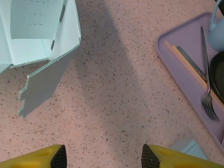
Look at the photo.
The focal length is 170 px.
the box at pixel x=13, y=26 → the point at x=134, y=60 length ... 23 centimeters
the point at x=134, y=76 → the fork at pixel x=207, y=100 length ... 16 centimeters
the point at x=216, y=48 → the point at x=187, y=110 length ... 17 centimeters
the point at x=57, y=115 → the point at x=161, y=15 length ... 31 centimeters
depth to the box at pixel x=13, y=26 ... 13 centimeters
